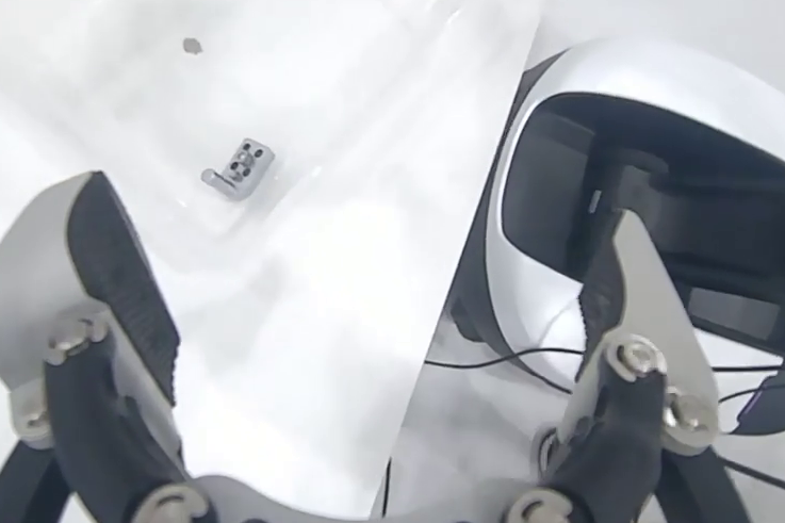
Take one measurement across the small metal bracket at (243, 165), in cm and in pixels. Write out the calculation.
Physical size ≈ 4.6 cm
Opposite edges: (218, 191), (263, 146)
Apparent size = √((263 - 218)² + (191 - 146)²) = 64 px
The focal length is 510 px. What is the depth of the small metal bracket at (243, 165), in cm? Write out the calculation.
Distance = focal length · physical size / apparent size = 510 · 4.6 / 64 = 36.7 cm
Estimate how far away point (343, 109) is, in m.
0.39
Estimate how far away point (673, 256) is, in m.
0.74
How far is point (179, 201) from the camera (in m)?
0.35
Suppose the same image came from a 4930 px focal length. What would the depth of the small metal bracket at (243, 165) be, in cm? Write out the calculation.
Distance = focal length · physical size / apparent size = 4930 · 4.6 / 64 = 354.3 cm
